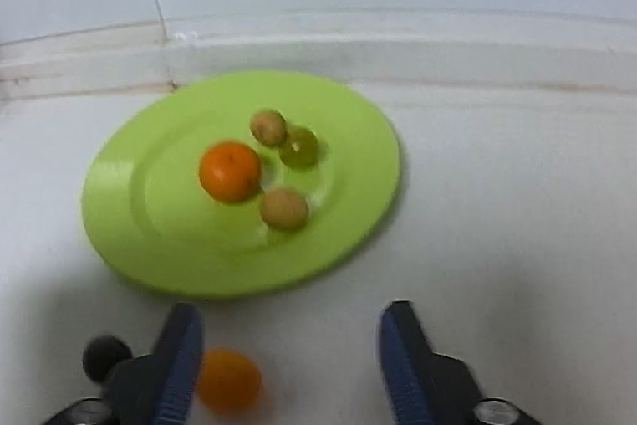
1. Give the 3D distance separating the small orange at (230, 165) and the plate at (150, 218). No need to be exact.
69 mm
2. how wide the small orange at (230, 165) is? No need to be exact.
41 mm
3. Range to the plate at (150, 218)? No need to be exact.
341 mm
